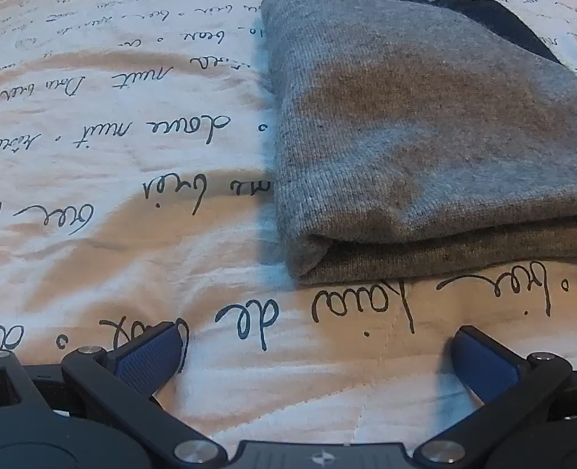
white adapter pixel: not in this picture
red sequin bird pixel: not in this picture
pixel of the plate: no plate in view
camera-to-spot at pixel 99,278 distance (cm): 15
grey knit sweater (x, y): 445,135
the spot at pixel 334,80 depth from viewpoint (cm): 18
